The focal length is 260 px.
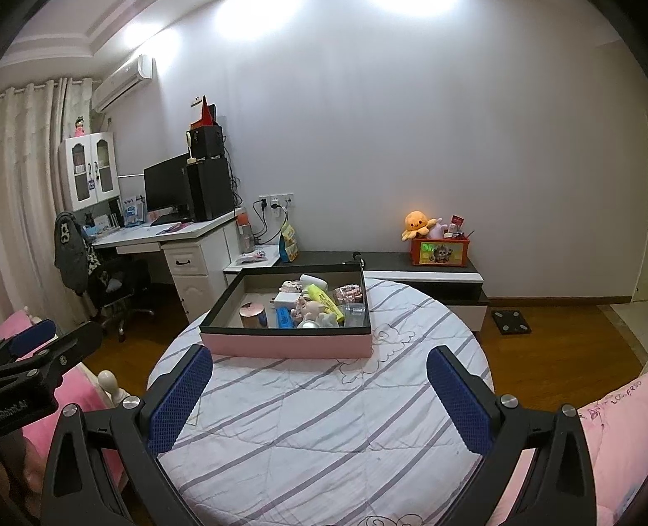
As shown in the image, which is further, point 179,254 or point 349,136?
point 349,136

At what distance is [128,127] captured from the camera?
1.598 metres

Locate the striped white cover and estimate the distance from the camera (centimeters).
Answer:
[322,426], 26.3 centimeters

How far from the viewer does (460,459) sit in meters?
0.188

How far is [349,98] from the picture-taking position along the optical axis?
128.4cm

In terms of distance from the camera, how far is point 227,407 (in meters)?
0.289

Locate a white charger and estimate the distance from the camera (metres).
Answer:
(286, 300), 0.501 metres

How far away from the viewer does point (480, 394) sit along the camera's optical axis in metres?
0.067

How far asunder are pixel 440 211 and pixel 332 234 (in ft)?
2.290

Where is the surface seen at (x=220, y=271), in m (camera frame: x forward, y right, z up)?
(1.422, -0.605, -0.049)

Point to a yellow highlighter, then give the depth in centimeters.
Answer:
(322, 297), 46.2 centimeters

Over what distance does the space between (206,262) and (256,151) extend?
0.776 metres

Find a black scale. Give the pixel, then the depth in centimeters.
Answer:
[510,321], 136.4 centimeters

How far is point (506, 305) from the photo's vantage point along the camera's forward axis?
1.518 metres

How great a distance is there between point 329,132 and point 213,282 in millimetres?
1101

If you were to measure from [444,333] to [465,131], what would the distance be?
136.4 cm

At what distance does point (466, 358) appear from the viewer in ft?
1.097

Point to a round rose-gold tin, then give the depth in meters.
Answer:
(252,314), 0.414 meters

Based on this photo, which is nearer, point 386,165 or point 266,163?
point 386,165

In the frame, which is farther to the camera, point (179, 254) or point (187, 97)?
point (187, 97)

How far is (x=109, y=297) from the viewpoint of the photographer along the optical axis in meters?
1.399

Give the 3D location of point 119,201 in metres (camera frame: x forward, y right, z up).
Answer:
(1.883, -2.000, 0.632)
